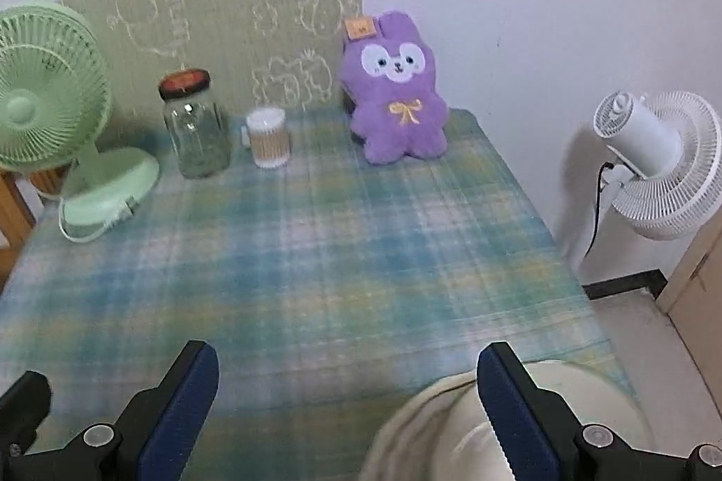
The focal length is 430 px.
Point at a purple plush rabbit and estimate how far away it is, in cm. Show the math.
Location: (399, 93)
Edges: (347, 98), (435, 78)
Size in the image = √((435 − 347)² + (98 − 78)²) = 90 px
True size ≈ 12.6 cm
Distance from the camera = focal length × true size ÷ size in the image = 430 × 12.6 ÷ 90 = 60.2 cm
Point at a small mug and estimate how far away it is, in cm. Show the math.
Location: (270, 138)
Edges: (262, 107), (271, 168)
Size in the image = √((271 − 262)² + (168 − 107)²) = 62 px
True size ≈ 8.6 cm
Distance from the camera = focal length × true size ÷ size in the image = 430 × 8.6 ÷ 62 = 59.6 cm
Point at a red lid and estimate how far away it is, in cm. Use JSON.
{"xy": [185, 83], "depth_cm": 50.1}
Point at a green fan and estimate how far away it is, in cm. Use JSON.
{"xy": [29, 107], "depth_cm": 35.5}
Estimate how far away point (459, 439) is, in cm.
20.4
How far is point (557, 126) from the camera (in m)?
0.762
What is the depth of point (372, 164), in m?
0.588
